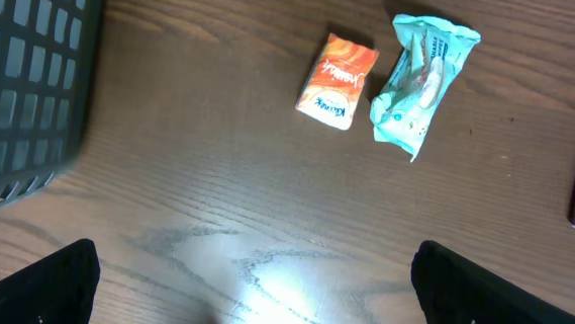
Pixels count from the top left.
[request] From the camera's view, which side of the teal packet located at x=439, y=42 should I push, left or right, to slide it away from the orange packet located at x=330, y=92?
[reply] Left
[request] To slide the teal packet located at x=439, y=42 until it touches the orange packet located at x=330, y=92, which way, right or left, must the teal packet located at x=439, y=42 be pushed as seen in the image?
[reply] Left
